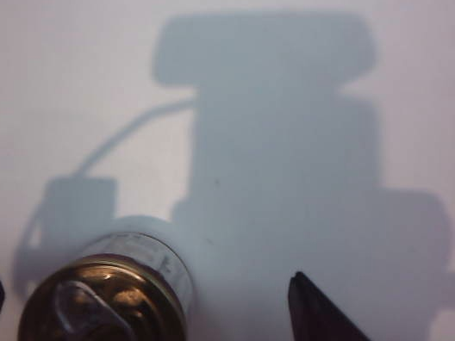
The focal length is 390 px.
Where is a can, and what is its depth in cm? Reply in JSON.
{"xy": [111, 277], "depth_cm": 12.5}
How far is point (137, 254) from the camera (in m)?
0.14
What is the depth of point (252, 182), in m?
0.16
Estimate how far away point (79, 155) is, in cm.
16.6
